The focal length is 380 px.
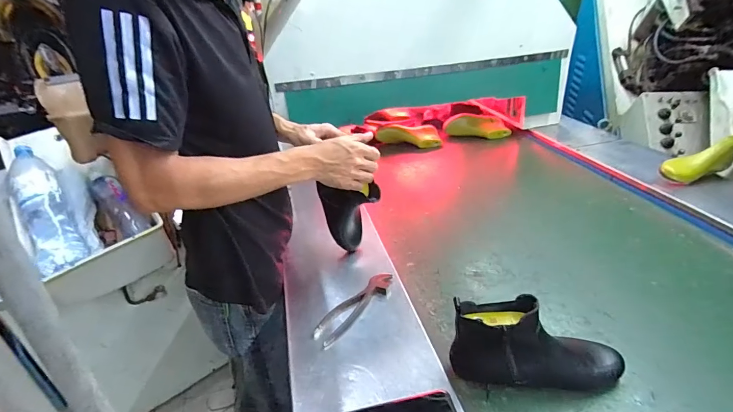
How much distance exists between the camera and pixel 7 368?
0.198m

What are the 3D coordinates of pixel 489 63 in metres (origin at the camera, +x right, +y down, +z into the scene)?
(0.436, -0.507, 1.334)

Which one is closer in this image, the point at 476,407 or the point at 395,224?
the point at 476,407

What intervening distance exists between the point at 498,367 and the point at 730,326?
461 mm

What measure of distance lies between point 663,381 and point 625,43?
1716 millimetres

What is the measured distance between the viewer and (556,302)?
729 millimetres

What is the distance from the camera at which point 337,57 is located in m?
1.242

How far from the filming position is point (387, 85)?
1.346 meters

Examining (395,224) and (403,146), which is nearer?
(395,224)

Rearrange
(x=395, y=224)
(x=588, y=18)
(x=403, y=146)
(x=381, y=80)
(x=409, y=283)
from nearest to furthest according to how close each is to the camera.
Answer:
1. (x=409, y=283)
2. (x=395, y=224)
3. (x=381, y=80)
4. (x=403, y=146)
5. (x=588, y=18)

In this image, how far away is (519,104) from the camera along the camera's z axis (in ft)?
4.802

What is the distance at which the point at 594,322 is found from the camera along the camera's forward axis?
0.690 meters

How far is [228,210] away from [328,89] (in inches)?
29.94

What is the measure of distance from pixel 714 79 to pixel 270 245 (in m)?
1.686

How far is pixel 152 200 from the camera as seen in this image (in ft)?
1.731

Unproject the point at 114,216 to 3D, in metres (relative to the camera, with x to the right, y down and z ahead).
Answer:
(-0.629, 0.027, 0.936)

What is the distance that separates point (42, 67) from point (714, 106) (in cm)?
212.3

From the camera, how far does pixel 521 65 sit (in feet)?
4.405

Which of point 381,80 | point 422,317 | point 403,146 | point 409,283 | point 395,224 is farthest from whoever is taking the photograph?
point 403,146

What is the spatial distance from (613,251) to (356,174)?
726 millimetres

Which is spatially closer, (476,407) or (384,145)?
(476,407)

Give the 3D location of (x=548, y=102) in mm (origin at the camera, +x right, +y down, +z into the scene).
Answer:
(687, -389, 1413)

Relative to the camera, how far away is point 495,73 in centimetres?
135.7
